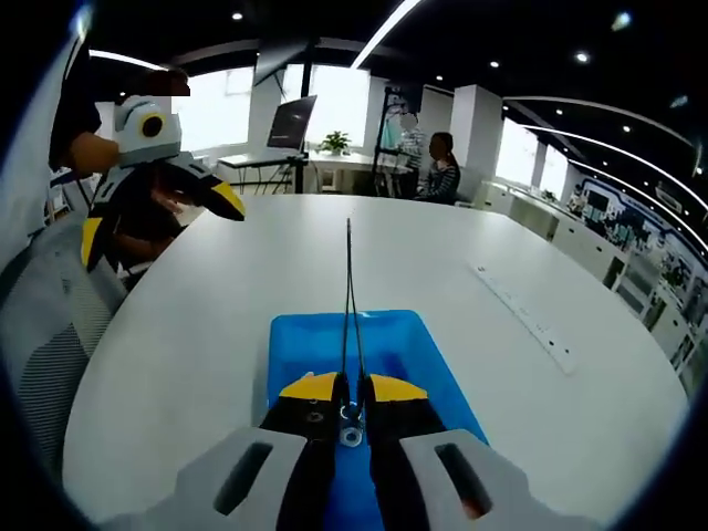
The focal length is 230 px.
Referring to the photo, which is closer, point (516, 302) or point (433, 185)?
point (516, 302)

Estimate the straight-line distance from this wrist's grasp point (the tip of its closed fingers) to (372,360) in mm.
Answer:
82

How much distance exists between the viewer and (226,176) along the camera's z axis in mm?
3685

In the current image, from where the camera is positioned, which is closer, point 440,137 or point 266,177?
point 440,137

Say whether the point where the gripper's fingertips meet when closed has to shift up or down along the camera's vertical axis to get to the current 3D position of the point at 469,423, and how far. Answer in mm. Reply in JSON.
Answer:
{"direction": "down", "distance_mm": 33}

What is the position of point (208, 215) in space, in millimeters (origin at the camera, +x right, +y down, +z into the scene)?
(-372, -140, 499)

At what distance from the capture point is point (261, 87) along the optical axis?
3066mm

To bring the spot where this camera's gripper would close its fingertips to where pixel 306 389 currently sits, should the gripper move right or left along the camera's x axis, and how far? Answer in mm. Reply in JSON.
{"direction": "left", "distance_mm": 24}

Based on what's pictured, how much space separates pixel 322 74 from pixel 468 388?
4744 millimetres

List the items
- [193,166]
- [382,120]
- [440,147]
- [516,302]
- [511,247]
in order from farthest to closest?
[440,147] → [382,120] → [511,247] → [516,302] → [193,166]

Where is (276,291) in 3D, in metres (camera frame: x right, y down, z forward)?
(-0.099, 0.026, 0.280)

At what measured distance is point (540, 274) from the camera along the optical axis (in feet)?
1.37

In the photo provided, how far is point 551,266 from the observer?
477 mm

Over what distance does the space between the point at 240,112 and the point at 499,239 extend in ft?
15.16

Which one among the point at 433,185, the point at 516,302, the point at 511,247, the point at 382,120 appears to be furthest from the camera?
the point at 433,185

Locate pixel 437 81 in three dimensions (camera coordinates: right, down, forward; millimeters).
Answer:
(1573, -3612, 3174)

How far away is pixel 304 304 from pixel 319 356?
0.282 ft

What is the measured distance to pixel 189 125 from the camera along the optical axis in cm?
299.4

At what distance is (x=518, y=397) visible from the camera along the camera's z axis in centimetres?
16.7

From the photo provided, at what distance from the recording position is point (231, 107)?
3115mm

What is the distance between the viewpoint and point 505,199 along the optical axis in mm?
2556

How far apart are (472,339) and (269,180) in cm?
437.7

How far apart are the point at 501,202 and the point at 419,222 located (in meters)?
2.86

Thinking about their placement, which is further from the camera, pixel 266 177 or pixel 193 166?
pixel 266 177

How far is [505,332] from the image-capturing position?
25.2 cm

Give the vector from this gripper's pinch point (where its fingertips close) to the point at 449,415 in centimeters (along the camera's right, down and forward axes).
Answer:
(6.0, 3.7, 0.2)

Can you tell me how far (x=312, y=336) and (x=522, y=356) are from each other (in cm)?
24.4
